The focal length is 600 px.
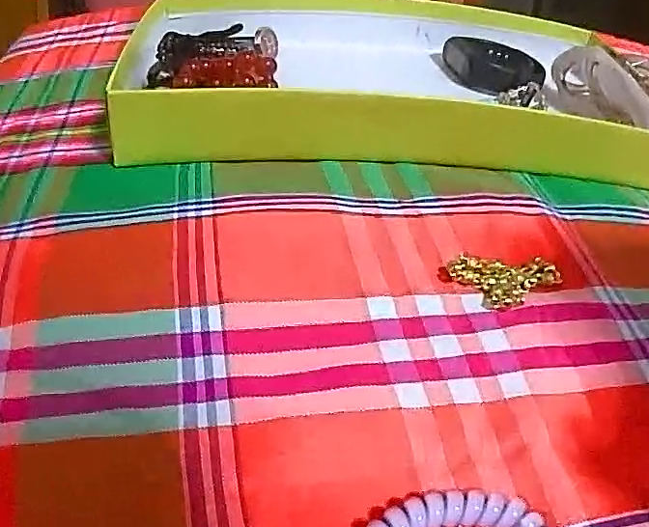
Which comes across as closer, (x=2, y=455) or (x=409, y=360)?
(x=2, y=455)

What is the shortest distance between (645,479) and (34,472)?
0.16m

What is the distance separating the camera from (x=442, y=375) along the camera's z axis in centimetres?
16.2

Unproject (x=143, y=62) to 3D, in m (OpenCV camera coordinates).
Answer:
(-0.091, -0.105, 0.281)

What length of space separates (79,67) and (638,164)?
30.3 centimetres

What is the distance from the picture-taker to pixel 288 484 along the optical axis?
133 mm

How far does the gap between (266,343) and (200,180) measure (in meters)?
0.09

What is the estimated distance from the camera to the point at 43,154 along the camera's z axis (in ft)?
0.79

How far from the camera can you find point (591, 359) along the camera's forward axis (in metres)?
0.17

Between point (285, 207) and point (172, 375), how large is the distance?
3.27 inches

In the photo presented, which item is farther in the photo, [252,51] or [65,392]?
[252,51]

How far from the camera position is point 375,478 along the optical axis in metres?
0.14

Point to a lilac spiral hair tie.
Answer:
[436, 511]

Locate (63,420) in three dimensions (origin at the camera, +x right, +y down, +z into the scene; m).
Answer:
(-0.069, 0.038, 0.141)

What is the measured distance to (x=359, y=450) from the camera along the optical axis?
0.14m

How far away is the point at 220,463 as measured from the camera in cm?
13.6

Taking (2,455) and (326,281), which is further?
(326,281)

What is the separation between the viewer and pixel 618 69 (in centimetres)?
27.2
